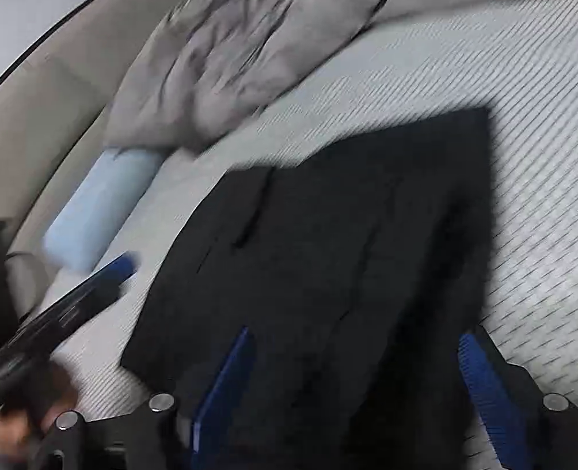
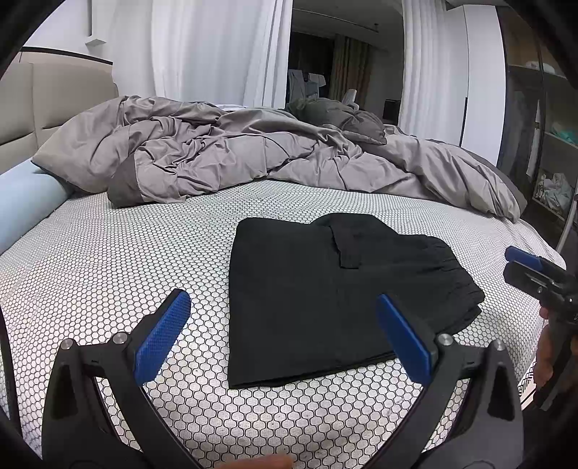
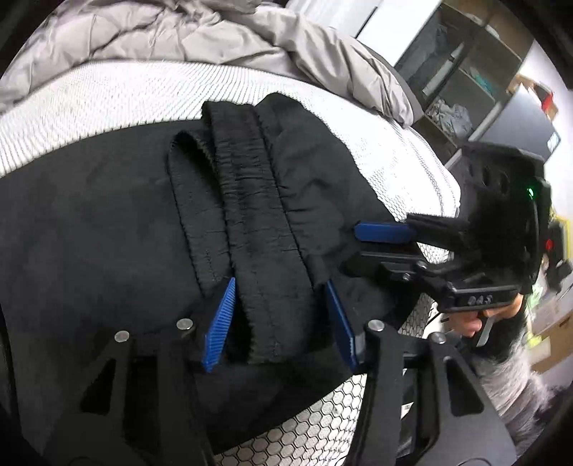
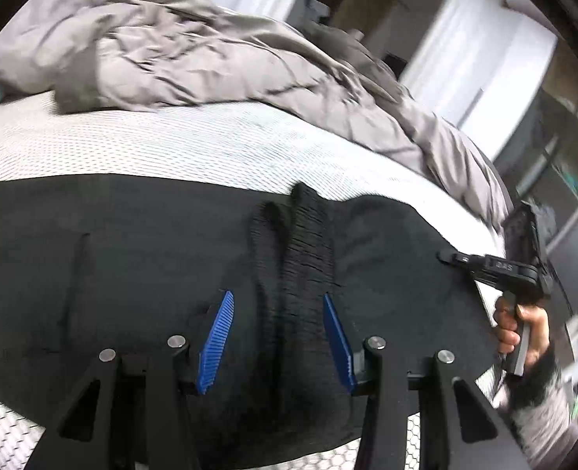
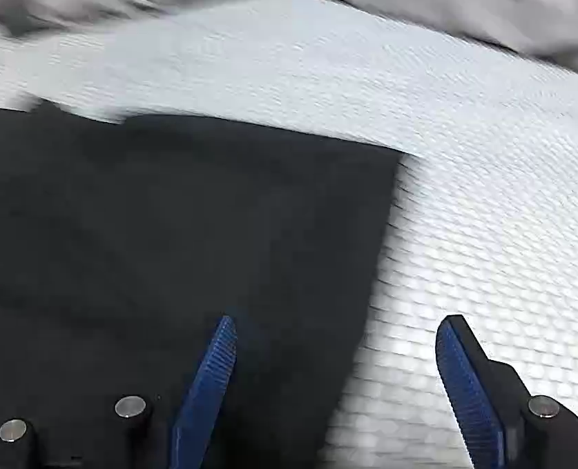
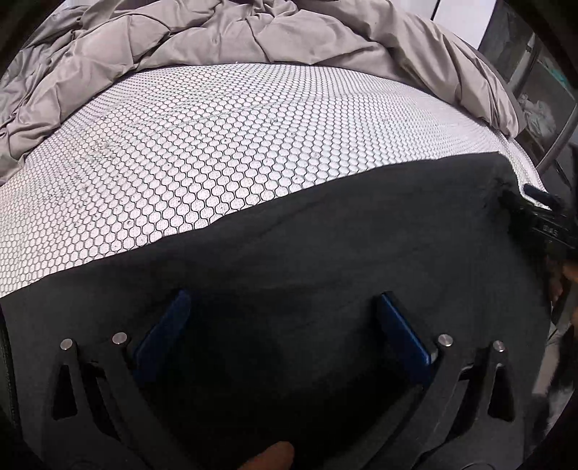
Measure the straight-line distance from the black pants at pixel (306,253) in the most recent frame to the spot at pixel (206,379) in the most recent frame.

94 millimeters.

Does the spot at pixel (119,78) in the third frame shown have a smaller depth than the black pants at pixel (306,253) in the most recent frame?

No.

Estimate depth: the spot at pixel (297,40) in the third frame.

454 millimeters.

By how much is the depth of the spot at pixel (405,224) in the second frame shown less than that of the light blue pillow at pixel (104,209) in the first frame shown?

397 millimeters.

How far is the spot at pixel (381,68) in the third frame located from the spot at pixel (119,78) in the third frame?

746 millimeters.

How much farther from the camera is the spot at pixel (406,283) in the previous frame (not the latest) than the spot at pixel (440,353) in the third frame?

145 millimeters.

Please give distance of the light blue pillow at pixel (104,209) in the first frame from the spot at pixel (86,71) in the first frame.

883 millimeters.

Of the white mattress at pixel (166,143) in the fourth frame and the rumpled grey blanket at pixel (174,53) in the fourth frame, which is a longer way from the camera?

The rumpled grey blanket.

